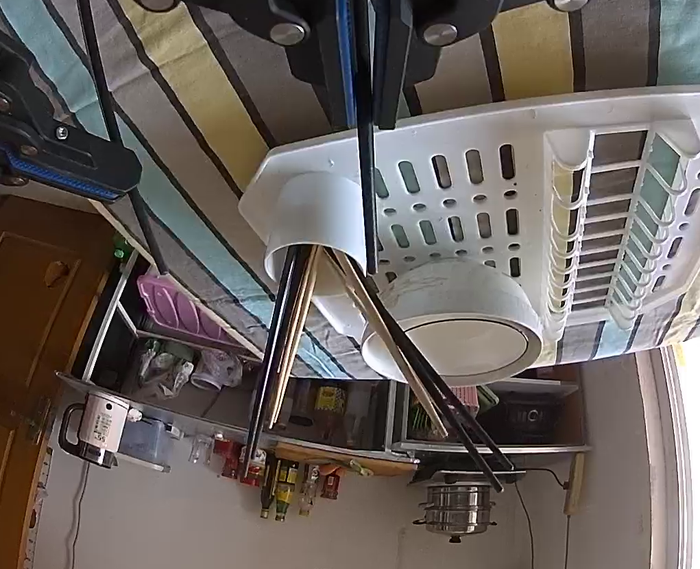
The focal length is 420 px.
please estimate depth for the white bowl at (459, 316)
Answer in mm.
296
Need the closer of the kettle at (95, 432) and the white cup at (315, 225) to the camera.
white cup
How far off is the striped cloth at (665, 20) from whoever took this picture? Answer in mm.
150
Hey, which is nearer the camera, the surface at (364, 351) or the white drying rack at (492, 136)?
white drying rack at (492, 136)
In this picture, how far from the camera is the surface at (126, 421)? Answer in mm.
1274
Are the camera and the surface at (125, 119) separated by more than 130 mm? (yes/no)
yes
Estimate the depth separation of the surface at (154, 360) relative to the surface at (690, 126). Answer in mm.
1348
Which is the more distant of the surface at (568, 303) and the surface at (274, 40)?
surface at (568, 303)
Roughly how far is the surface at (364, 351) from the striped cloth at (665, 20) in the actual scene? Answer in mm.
330
